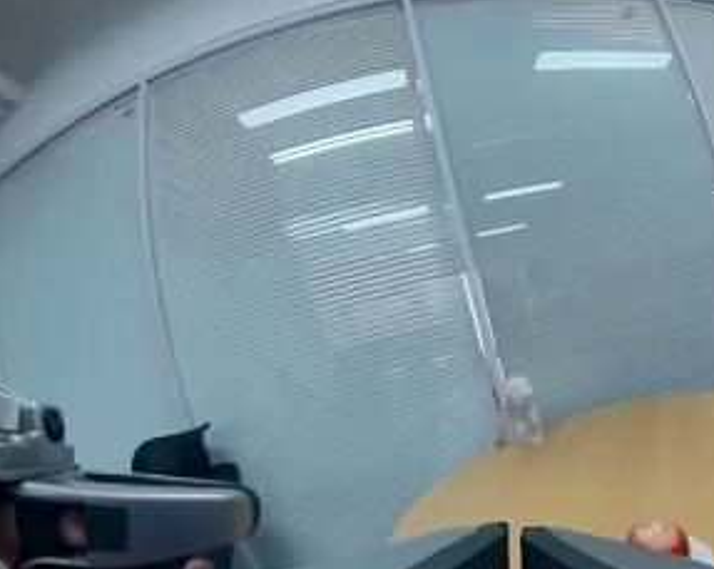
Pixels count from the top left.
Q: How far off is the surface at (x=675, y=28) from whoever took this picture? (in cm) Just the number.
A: 107.0
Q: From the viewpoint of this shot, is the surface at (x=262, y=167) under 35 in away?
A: no
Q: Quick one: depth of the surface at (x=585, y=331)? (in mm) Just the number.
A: 1030
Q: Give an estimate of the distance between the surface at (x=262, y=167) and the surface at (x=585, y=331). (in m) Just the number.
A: 1.196
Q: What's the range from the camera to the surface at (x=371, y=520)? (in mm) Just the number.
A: 1124
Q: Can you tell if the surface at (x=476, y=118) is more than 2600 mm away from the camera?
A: no
